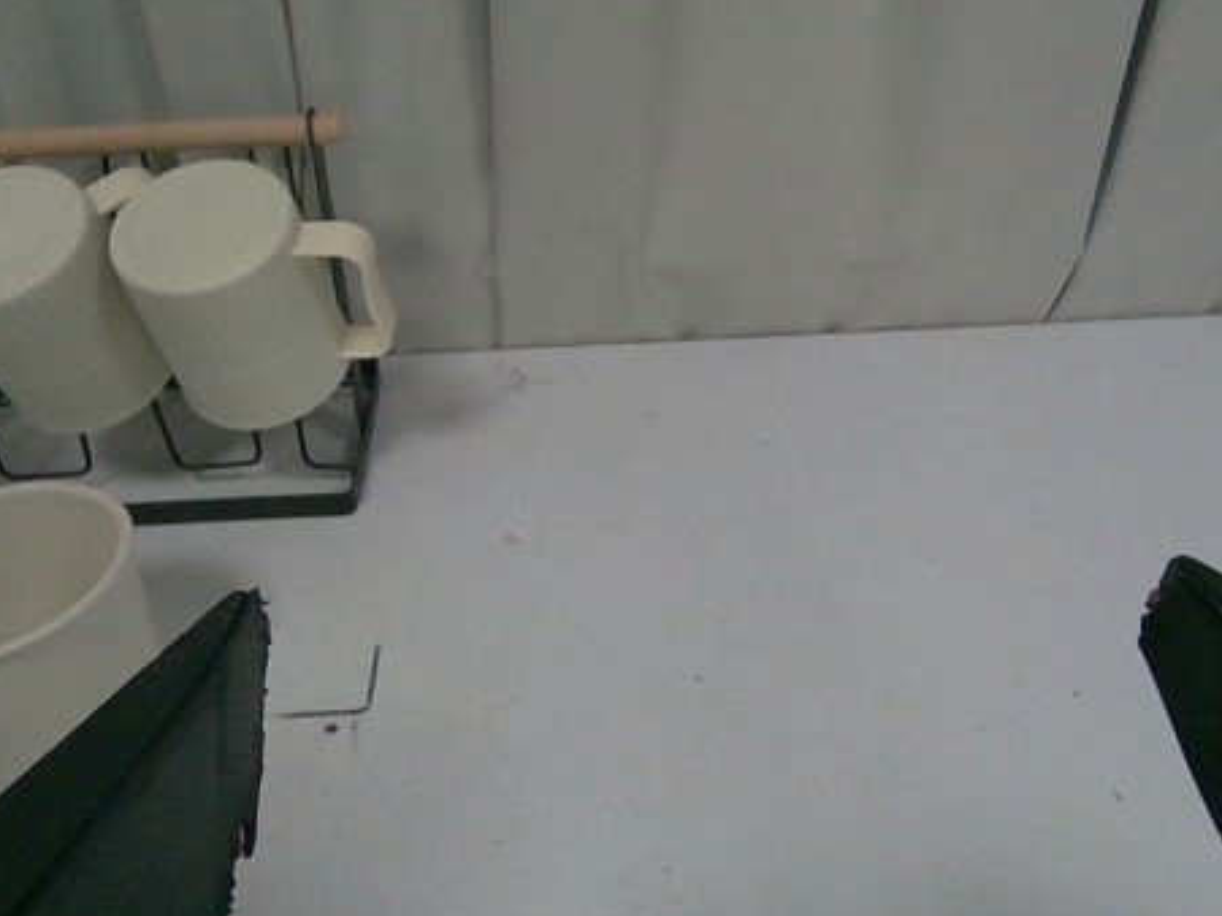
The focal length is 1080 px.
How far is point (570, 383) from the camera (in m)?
0.609
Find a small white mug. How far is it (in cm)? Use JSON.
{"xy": [6, 258], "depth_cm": 41.5}
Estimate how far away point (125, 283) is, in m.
0.418
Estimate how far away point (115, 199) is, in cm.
44.1
